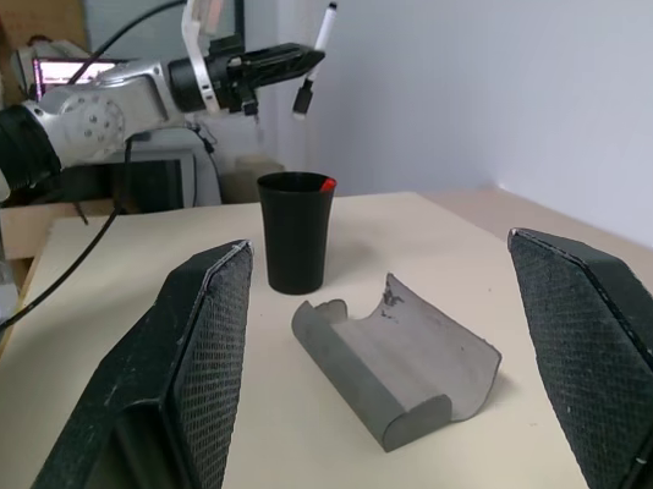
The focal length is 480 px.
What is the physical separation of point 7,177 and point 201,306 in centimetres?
36.8

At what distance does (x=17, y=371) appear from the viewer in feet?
1.25

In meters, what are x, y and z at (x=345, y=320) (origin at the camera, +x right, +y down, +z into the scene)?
(0.019, 0.071, 0.457)

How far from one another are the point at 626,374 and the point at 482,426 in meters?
0.31

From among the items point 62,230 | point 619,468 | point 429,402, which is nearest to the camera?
point 619,468

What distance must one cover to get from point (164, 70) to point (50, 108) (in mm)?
98

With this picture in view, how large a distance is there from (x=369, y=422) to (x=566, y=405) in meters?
0.26

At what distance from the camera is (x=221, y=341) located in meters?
0.08

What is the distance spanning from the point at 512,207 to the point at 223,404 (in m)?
0.82

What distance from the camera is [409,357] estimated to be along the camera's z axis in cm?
41.1

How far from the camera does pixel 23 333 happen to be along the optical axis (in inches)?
16.54

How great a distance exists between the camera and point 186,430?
6.3cm

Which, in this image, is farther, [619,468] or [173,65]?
[173,65]

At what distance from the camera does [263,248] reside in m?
0.60

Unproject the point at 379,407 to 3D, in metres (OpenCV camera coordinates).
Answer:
(0.036, 0.107, 0.321)

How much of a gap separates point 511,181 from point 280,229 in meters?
0.57

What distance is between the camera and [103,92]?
15.59 inches

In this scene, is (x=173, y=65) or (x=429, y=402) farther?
(x=173, y=65)

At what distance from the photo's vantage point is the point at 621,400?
6.4 centimetres

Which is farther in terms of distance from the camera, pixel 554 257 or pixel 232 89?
pixel 232 89

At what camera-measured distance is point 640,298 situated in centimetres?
6.7

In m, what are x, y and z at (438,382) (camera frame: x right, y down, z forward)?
(0.089, 0.108, 0.382)

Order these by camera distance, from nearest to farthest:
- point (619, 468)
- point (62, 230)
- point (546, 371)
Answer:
point (619, 468) < point (546, 371) < point (62, 230)
